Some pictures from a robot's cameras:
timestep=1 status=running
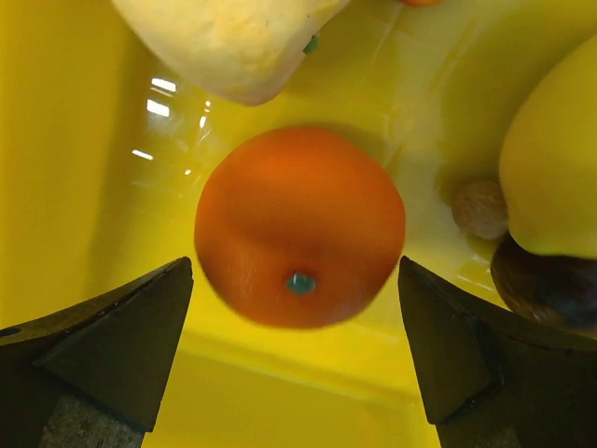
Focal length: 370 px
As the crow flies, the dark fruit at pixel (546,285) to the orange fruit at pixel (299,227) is 4.2 inches.
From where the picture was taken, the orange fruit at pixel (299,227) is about 4.3 inches away.
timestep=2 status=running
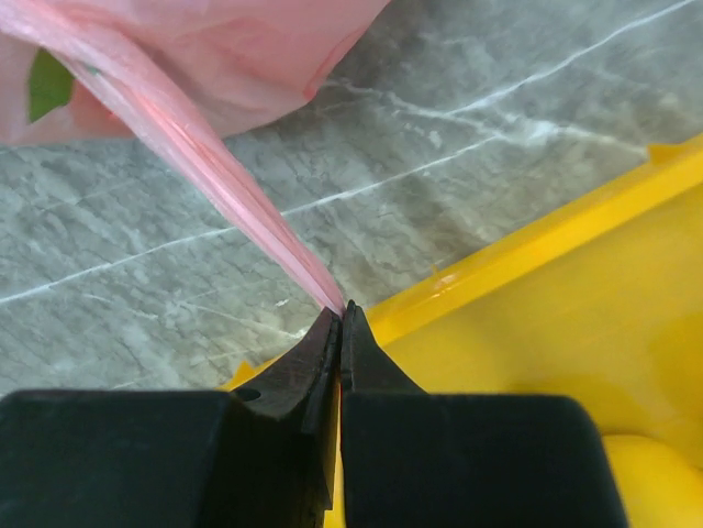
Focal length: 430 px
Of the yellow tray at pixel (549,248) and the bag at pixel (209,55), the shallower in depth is the bag.
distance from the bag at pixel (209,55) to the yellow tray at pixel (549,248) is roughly 6.0 inches
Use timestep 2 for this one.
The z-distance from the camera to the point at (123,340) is 10.5 inches.
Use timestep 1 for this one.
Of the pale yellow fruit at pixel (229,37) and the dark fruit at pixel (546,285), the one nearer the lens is the pale yellow fruit.
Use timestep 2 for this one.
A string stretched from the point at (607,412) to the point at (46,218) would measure 14.1 inches.
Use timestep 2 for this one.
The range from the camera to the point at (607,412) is 10.6 inches.
